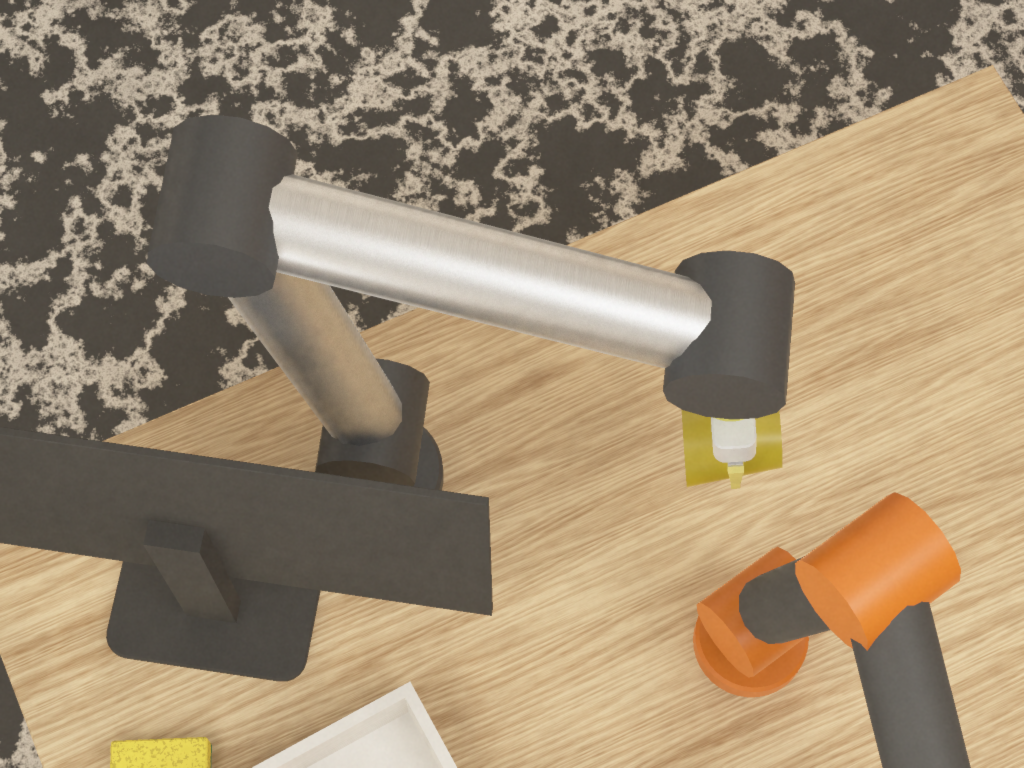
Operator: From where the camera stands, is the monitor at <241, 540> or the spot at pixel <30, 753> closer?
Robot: the monitor at <241, 540>
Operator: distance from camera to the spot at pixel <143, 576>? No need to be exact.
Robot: 2.2 metres
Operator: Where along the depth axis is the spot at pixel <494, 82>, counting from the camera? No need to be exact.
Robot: 3.1 metres
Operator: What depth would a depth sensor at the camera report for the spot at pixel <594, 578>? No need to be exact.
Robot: 2.2 metres
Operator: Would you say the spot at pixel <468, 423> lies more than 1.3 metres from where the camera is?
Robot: yes
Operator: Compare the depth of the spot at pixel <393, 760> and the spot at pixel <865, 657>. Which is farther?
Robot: the spot at pixel <393, 760>
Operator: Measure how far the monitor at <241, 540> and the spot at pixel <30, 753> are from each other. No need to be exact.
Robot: 1.0 metres
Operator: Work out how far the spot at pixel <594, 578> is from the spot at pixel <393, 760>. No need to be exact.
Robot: 0.3 metres
